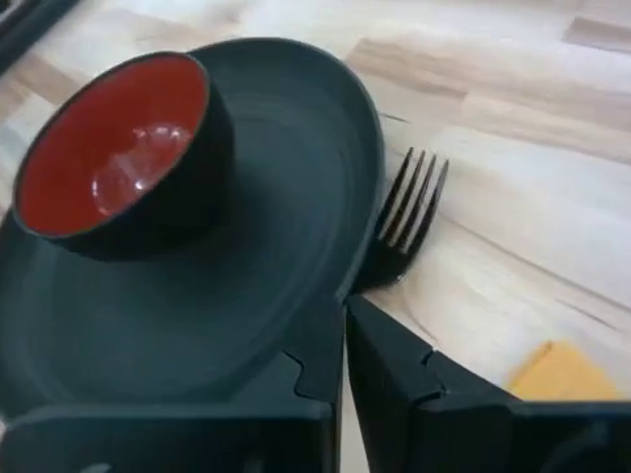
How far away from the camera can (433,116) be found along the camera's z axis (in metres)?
0.235

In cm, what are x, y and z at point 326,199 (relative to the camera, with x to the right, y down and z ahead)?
(0.5, -1.9, 22.2)

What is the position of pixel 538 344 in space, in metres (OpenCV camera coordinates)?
(0.084, 0.041, 0.163)

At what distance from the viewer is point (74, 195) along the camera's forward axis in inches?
8.60

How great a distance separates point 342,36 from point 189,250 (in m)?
0.183

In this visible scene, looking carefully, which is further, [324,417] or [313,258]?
[313,258]

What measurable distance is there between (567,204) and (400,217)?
0.071 m

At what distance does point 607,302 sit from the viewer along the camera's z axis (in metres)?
0.162

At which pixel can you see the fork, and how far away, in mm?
(402, 214), 207 mm

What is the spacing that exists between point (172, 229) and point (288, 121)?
0.106 metres

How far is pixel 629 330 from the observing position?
0.155m

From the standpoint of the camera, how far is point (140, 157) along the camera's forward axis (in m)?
0.231

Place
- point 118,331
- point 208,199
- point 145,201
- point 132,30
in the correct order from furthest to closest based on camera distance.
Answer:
point 132,30
point 118,331
point 208,199
point 145,201

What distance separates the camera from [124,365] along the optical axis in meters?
0.212

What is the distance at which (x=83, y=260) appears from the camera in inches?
10.15

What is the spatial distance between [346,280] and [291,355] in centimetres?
11.8

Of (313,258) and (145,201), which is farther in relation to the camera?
(313,258)

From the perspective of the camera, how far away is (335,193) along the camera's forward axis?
0.222 meters
